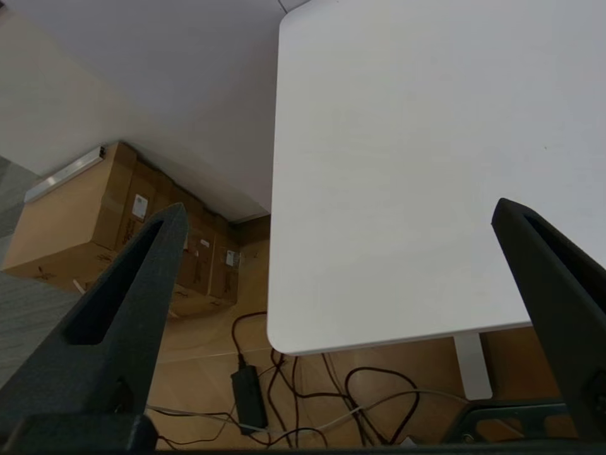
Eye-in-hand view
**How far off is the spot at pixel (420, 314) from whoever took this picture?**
0.387 meters

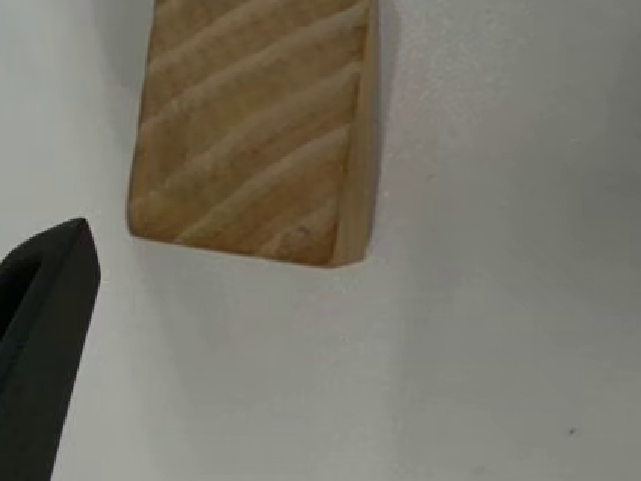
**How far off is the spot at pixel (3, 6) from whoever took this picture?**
0.131 meters

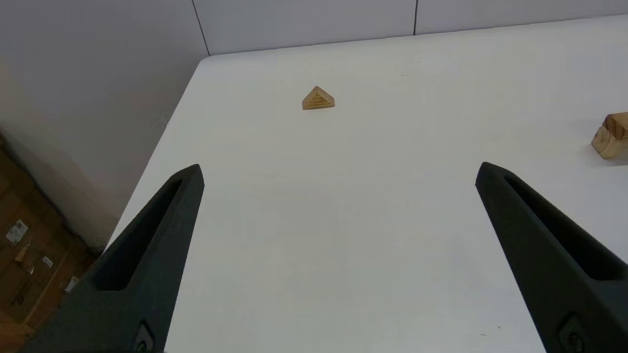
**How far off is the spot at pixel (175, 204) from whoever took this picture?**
0.098 meters

